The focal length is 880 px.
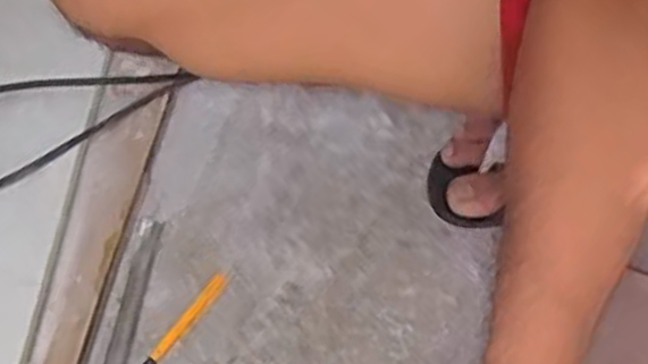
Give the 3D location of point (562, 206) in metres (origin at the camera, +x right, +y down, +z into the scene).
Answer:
(0.116, 0.012, 0.425)

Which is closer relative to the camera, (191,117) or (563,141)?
(563,141)

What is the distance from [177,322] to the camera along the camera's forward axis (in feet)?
2.196

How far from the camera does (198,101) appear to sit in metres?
0.790

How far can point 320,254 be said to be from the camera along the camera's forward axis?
0.700 m

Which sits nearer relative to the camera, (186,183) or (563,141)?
(563,141)

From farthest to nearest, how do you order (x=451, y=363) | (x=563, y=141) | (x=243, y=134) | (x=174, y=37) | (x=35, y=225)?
(x=243, y=134) → (x=35, y=225) → (x=451, y=363) → (x=174, y=37) → (x=563, y=141)

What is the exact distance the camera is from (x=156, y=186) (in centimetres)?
74.1

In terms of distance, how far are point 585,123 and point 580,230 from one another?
5.3 centimetres

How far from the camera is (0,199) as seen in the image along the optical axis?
719mm

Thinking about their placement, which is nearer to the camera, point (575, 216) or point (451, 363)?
point (575, 216)

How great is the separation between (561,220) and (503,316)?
0.058 m

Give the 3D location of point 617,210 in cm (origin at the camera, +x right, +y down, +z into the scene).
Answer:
(14.2, 1.4, 42.2)

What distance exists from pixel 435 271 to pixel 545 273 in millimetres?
242

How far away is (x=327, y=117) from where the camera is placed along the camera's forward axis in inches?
30.78

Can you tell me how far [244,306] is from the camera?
683 millimetres

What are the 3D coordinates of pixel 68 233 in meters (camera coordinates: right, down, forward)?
(-0.205, 0.041, 0.705)

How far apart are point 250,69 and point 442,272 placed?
0.264 meters

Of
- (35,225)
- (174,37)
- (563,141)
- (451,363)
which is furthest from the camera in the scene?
(35,225)

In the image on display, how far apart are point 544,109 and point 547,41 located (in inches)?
1.27

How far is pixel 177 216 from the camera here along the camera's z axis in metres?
0.726

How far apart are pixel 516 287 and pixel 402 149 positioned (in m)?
0.318

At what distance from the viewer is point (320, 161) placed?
756 mm
